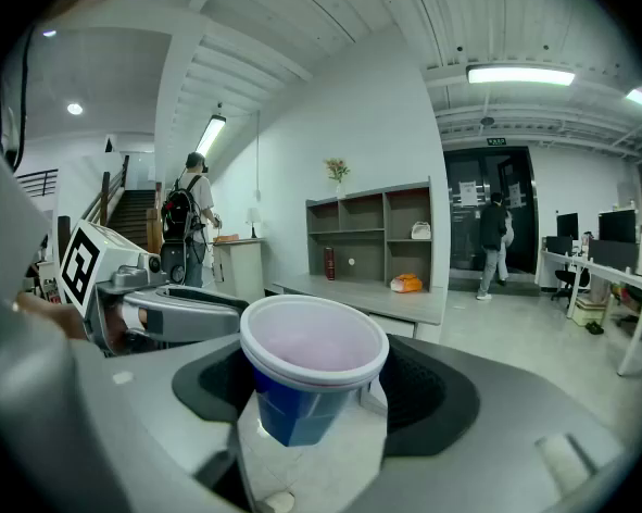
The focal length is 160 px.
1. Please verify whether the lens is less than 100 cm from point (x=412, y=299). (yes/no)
Yes
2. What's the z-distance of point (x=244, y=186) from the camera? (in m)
2.178 m
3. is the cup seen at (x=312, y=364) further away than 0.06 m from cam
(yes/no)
Yes
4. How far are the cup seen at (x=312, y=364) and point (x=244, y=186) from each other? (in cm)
260.3 cm
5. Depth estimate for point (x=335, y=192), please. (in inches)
48.4 in
